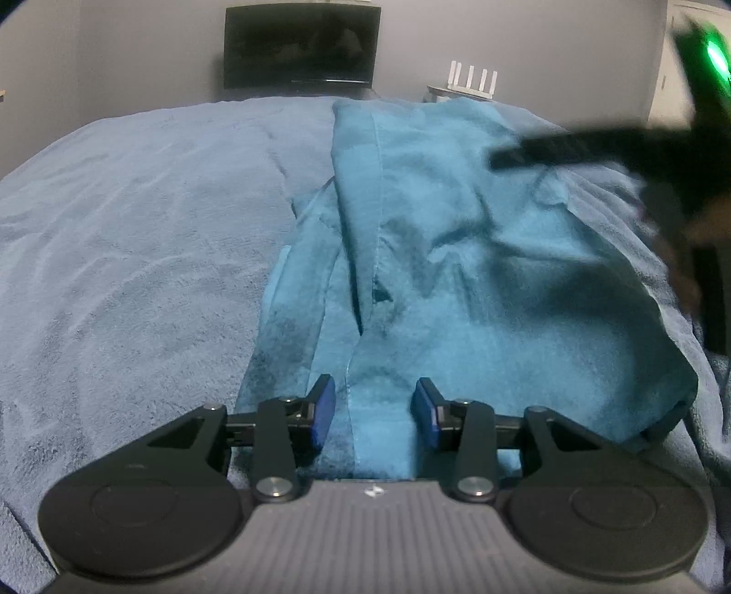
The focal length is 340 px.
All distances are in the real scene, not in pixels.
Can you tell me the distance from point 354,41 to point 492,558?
199.3cm

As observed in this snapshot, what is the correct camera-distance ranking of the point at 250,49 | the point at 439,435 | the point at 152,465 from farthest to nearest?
the point at 250,49 > the point at 439,435 > the point at 152,465

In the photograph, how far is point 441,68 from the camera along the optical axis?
1.638 metres

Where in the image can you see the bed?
[137, 229]

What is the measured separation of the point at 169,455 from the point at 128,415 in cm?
14.8

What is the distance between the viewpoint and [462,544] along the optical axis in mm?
43

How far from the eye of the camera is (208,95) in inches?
60.77

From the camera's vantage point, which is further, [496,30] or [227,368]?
[496,30]

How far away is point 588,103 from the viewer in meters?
1.761

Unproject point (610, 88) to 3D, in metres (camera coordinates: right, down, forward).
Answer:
(1.838, -1.592, 1.664)

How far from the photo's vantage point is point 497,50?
1.559 m

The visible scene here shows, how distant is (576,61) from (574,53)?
0.213 feet

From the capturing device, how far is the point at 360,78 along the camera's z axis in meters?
1.582

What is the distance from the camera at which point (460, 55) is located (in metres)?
1.583

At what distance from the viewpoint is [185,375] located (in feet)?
0.629

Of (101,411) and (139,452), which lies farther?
(101,411)

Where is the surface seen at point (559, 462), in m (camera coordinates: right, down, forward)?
(0.044, 0.037, 0.060)

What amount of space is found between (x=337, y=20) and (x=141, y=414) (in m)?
1.948
